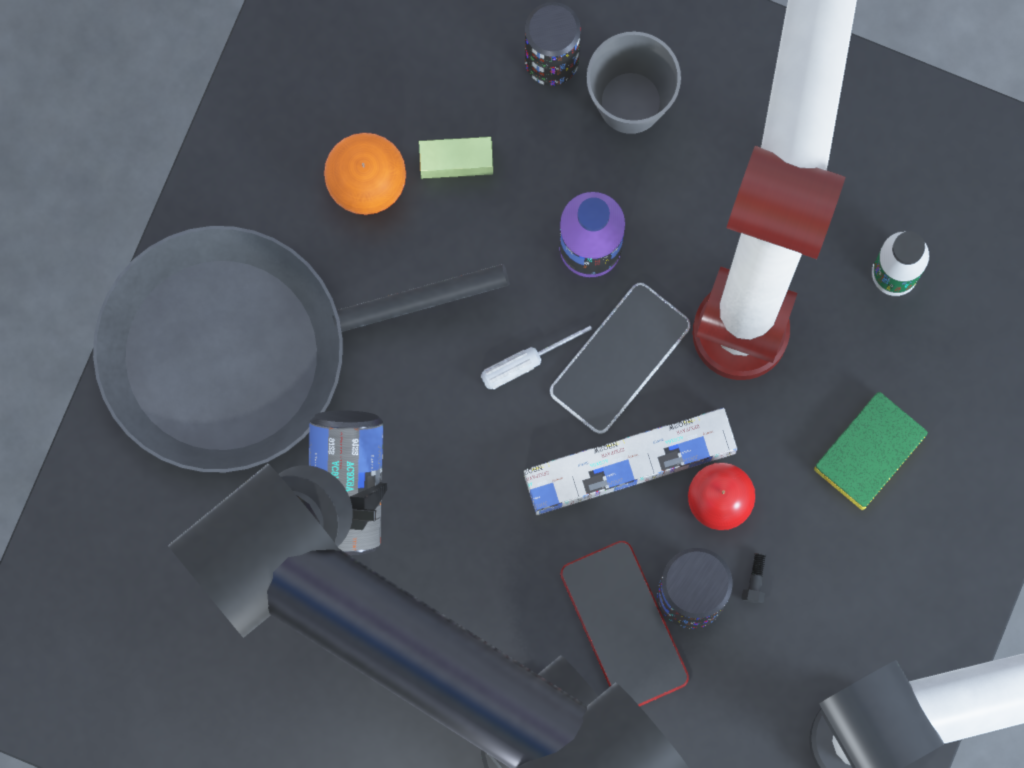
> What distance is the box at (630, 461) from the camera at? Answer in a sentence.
The box at (630, 461) is at a depth of 3.73 m.
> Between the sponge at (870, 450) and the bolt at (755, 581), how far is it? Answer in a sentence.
The distance from the bolt at (755, 581) to the sponge at (870, 450) is 0.17 m.
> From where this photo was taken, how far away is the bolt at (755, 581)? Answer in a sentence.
Relative to the camera, the bolt at (755, 581) sits at a depth of 3.73 m.
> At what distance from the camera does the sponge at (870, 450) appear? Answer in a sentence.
In camera coordinates, the sponge at (870, 450) has a depth of 3.74 m.
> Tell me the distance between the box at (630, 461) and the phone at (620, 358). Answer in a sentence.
The direct distance between the box at (630, 461) and the phone at (620, 358) works out to 0.11 m.
